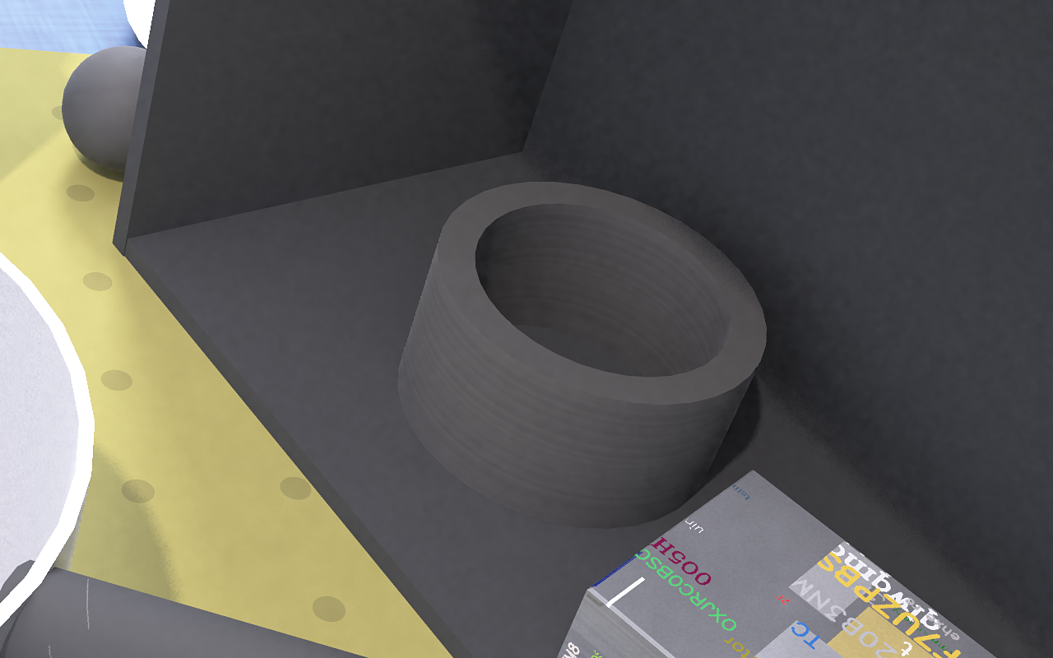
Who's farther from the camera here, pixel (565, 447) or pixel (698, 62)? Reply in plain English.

That would be pixel (698, 62).

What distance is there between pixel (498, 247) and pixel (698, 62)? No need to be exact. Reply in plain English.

Somewhere around 9 cm.

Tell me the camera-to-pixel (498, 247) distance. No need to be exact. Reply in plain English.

Roughly 54 cm from the viewpoint.

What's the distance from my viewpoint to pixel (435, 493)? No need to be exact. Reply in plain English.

It's roughly 50 cm from the lens.

